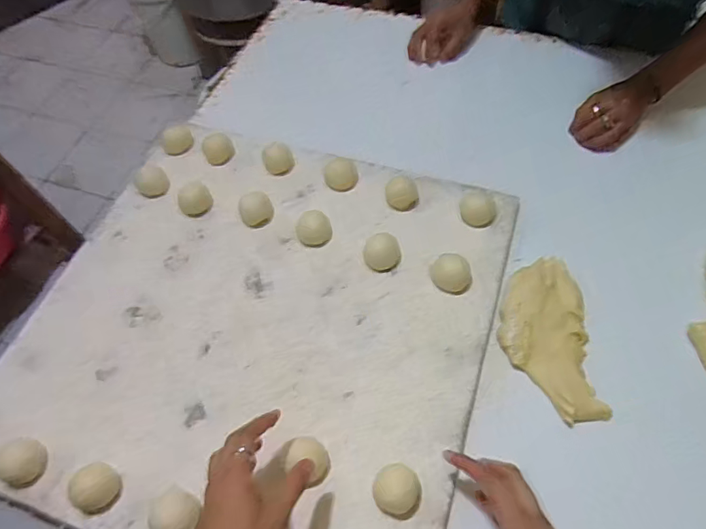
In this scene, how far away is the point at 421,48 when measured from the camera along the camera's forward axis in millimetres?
906

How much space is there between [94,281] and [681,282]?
79.3 centimetres

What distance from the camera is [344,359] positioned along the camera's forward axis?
1.980ft

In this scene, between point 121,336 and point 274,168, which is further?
point 274,168

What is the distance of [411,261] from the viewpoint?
26.26 inches

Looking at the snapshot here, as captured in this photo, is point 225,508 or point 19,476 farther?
point 19,476

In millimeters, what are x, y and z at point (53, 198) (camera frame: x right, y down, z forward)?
(-1253, -277, 2053)

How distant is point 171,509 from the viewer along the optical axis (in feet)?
1.661

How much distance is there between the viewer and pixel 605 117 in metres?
0.749

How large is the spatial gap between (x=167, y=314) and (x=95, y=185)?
1843 mm

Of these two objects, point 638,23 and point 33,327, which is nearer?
point 33,327

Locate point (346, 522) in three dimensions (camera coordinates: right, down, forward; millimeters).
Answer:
(-6, 265, 505)

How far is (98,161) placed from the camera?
7.393ft

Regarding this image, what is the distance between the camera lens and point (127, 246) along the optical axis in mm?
712

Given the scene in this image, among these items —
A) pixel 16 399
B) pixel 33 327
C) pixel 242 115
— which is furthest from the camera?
pixel 242 115

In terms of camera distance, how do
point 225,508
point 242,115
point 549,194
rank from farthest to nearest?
point 242,115
point 549,194
point 225,508

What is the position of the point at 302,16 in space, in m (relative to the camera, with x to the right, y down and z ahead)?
(-0.104, -0.511, 1.012)

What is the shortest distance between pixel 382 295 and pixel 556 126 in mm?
427

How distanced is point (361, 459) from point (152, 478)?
0.231 meters

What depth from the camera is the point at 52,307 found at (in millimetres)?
676

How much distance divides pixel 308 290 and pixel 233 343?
0.117 metres

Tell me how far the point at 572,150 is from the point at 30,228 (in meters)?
1.621

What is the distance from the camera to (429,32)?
88.9cm
